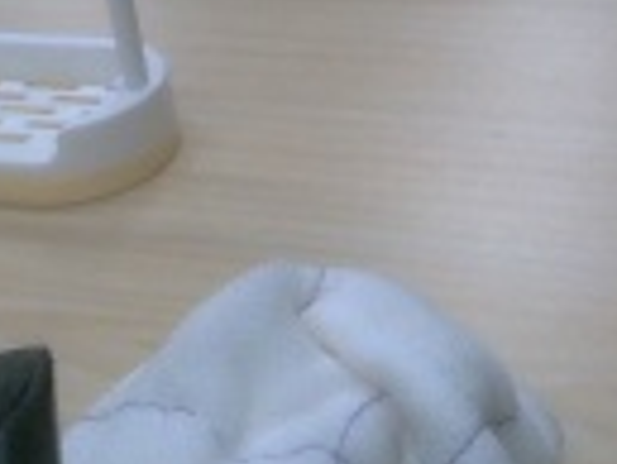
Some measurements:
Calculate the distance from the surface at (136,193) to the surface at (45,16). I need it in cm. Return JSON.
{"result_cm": 16.2}
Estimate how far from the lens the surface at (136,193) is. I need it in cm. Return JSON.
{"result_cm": 33.0}
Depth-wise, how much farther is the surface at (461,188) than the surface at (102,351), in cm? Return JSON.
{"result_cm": 4.4}
